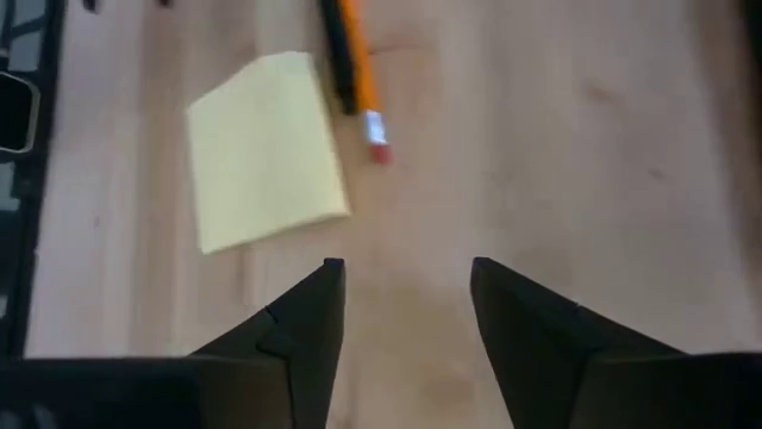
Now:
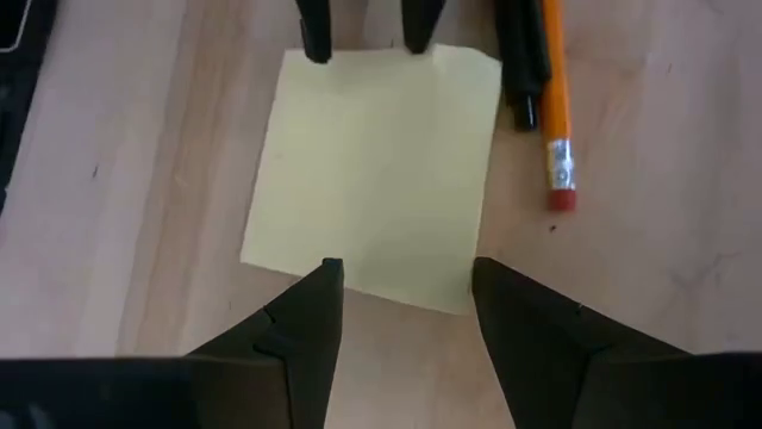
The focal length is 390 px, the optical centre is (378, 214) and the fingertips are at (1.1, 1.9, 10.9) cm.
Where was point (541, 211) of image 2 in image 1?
[371, 164]
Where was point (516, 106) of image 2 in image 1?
[343, 98]
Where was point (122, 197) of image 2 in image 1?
[117, 232]
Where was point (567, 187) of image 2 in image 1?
[382, 143]
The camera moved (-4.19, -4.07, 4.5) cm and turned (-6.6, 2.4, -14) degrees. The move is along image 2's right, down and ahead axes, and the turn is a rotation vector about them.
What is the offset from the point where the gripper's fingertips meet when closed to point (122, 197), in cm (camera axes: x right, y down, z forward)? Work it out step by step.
Match in image 1: (117, 232)
Lens distortion: small
With the camera's turn undone = (117, 232) rotated by (6.6, -2.4, 14) degrees = (99, 119)
Shift in y = 119 − 197 = -78 px
Pixels from centre = 119 − 214 = -95 px
Depth = (focal length × move down − pixels from centre × move ahead) / shift = (390 × (-4.07) − (-95) × 4.5) / (-78) = (-1587.3 − (-427.5)) / (-78) = -1159.8 / (-78) = 14.9 cm
Right of the camera = (x − centre x) × depth / focal length = (122 − 378) × 14.9 / 390 = -9.8 cm
Down from the camera = (y − centre y) × depth / focal length = (197 − 214) × 14.9 / 390 = -0.6 cm
Offset = (right, down, depth) − fingertips = (-9.8, -0.6, 14.9) − (1.1, 1.9, 10.9) = (-10.9, -2.5, 4.0) cm
If I closed now, would that point be between the fingertips? no
